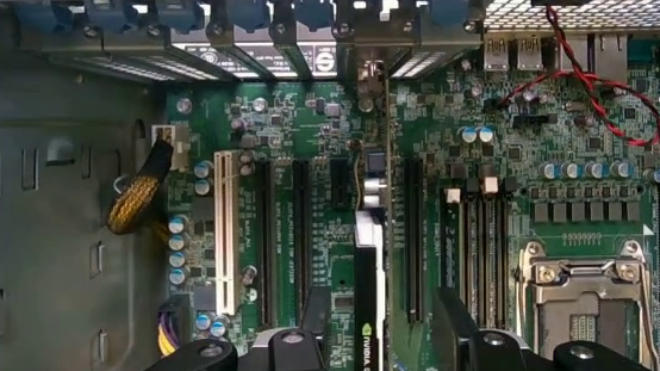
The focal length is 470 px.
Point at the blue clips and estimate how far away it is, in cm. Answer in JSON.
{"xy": [181, 14], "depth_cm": 14.0}
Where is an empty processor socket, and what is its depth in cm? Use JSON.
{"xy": [585, 291], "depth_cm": 25.6}
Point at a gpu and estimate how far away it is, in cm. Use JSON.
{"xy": [369, 311], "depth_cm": 18.6}
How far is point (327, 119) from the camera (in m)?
0.262
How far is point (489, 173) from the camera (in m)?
0.258
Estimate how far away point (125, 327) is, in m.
0.224
